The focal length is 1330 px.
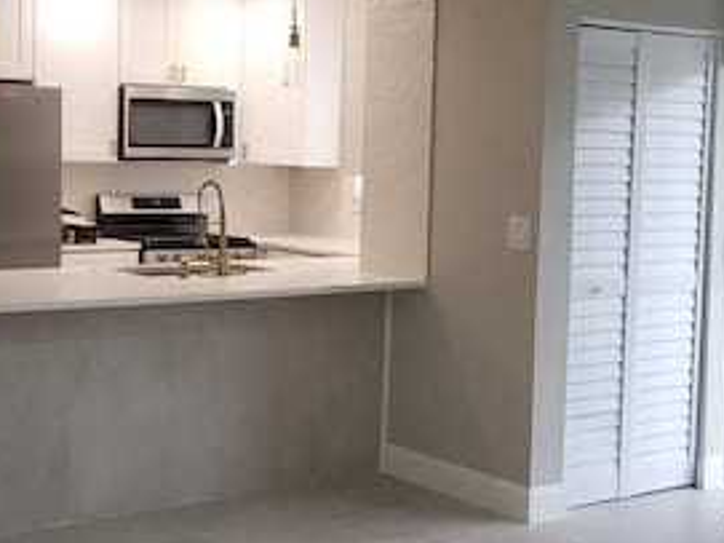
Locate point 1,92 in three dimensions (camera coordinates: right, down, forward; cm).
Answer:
(-183, -91, 664)

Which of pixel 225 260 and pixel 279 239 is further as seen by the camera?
pixel 279 239

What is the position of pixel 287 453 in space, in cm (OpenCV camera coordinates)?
(-32, 77, 567)

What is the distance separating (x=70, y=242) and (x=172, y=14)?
1.41m

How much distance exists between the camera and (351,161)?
6195mm

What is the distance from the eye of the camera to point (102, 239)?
7.59 meters

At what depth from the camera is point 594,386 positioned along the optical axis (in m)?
5.56

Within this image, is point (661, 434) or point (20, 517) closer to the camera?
point (20, 517)

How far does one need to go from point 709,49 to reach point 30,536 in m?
3.43

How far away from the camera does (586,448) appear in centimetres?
556

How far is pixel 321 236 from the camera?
839 cm

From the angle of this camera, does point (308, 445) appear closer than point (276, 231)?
Yes

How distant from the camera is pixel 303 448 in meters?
5.72

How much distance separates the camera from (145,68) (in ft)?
24.4

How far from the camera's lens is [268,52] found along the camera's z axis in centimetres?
773

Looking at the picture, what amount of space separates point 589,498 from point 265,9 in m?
3.61

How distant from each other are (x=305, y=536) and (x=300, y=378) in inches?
33.9

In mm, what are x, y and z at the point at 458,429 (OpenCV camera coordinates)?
(399, 656, 5603)

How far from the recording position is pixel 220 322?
5.42 meters

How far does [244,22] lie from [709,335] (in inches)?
133

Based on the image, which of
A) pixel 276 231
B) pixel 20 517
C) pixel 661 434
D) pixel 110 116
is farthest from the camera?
pixel 276 231

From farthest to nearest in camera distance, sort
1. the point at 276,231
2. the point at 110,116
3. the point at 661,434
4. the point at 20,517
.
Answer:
1. the point at 276,231
2. the point at 110,116
3. the point at 661,434
4. the point at 20,517

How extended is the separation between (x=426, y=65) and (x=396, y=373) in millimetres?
1344
